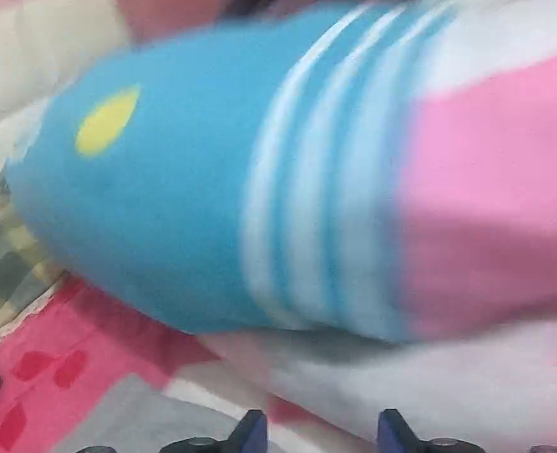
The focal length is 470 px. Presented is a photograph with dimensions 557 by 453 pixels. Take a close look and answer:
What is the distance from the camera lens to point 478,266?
188mm

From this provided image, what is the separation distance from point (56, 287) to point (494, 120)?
1.797 feet

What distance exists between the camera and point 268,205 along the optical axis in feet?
0.744

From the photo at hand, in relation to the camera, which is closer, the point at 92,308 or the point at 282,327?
the point at 282,327

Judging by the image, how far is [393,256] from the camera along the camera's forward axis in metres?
0.201

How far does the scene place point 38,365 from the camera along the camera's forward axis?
17.76 inches

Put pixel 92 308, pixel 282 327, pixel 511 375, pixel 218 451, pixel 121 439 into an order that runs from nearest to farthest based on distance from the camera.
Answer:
1. pixel 218 451
2. pixel 511 375
3. pixel 282 327
4. pixel 121 439
5. pixel 92 308

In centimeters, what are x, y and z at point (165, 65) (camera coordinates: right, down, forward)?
(-8.1, -11.6, 32.0)

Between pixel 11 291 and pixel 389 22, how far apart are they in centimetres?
53.7

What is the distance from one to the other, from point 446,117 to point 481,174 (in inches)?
1.32

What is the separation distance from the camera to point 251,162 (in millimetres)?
237

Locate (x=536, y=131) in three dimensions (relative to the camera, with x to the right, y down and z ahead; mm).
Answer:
(105, -44, 174)

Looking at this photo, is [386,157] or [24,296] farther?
[24,296]

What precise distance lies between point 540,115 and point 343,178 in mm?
91

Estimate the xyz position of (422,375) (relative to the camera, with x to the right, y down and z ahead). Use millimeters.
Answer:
(67, 69, 206)

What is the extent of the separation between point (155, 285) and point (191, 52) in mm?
162

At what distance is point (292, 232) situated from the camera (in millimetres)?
220

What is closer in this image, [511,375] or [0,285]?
[511,375]

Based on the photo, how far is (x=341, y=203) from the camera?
20.7 centimetres

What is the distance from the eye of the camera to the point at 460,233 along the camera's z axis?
0.607 ft

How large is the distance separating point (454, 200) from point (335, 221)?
5.3cm

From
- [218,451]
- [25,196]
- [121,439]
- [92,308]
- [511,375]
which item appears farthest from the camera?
[92,308]

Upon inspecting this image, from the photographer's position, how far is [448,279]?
19.6 cm
